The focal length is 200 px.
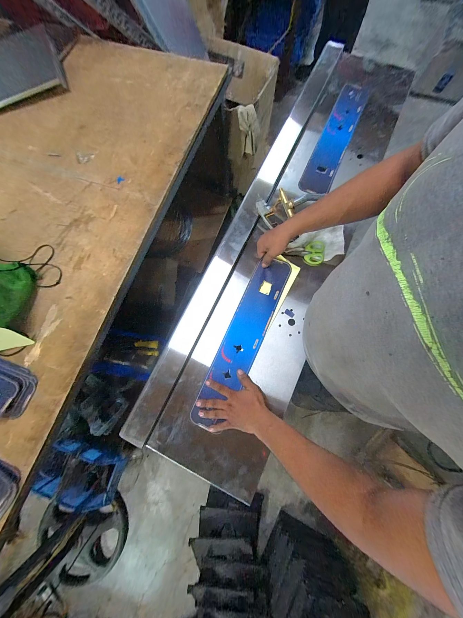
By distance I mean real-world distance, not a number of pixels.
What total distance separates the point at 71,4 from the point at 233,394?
1.384 meters

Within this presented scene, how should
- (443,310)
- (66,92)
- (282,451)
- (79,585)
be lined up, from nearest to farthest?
(443,310)
(282,451)
(66,92)
(79,585)

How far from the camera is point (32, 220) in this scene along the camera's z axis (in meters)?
0.601

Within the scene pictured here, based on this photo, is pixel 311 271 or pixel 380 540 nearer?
pixel 380 540

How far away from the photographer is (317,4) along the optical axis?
1571 mm

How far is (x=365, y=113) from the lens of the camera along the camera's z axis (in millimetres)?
695

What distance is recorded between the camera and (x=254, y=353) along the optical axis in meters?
0.535

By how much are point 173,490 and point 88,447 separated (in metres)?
0.532

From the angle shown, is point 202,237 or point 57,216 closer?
point 57,216

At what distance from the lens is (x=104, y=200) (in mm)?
606

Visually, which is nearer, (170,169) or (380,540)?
(380,540)

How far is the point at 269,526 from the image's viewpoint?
107.5 cm

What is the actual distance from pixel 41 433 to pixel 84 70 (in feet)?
3.846

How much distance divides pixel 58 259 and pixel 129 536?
59.57 inches

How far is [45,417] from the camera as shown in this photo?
49.1cm

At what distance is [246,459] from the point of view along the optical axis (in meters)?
0.472

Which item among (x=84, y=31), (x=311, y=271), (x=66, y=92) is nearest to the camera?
(x=311, y=271)

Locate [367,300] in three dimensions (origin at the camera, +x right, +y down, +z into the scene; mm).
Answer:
(153, -9, 223)

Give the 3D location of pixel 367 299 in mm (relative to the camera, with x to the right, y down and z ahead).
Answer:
(153, -11, 223)

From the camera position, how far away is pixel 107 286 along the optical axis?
55.0 centimetres

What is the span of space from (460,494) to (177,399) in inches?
19.03

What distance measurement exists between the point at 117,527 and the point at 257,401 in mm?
1365

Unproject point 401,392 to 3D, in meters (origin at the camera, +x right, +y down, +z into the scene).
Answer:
(0.149, 0.073, 0.174)
